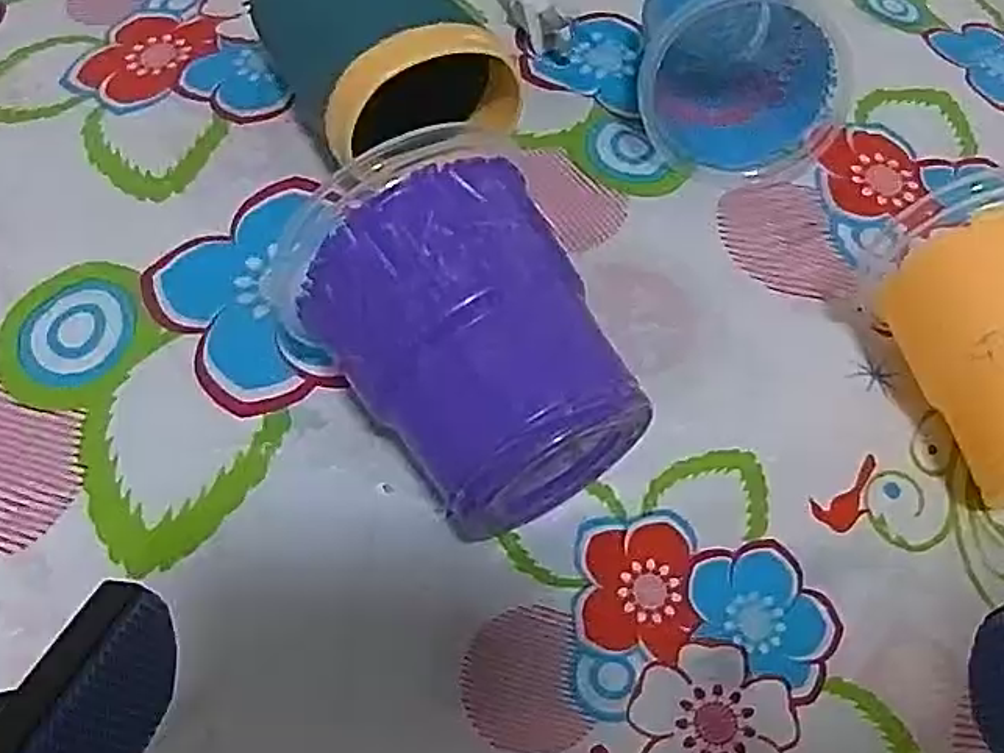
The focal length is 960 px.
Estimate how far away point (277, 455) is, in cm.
24.4
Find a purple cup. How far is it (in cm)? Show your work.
Position in the image: (428, 272)
Opposite edges: (353, 390), (574, 267)
Apparent size = √((574 - 353)² + (390 - 267)²) = 253 px
Physical size ≈ 5.9 cm
Depth = focal length × physical size / apparent size = 960 × 5.9 / 253 = 22.4 cm
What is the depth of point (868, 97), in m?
0.410
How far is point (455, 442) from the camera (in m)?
0.208
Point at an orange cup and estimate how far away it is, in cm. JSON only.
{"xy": [984, 292], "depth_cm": 24.5}
